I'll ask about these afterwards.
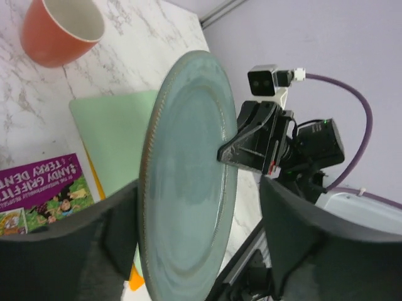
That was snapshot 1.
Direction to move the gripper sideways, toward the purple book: left.
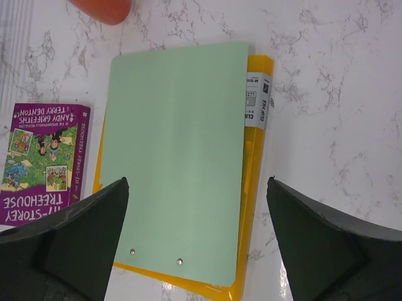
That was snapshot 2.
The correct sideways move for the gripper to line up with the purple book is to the left.
